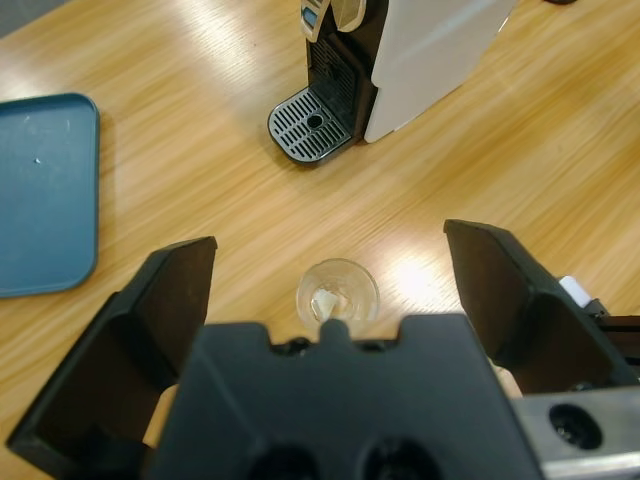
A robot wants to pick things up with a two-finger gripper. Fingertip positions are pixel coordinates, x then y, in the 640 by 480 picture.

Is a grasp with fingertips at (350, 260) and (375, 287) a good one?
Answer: No

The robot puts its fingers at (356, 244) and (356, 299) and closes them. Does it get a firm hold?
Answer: Yes

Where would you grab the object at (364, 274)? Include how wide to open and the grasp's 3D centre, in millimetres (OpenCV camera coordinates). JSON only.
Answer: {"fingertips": [[354, 282], [373, 264]], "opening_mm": 30, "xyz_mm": [43, 16, 341]}

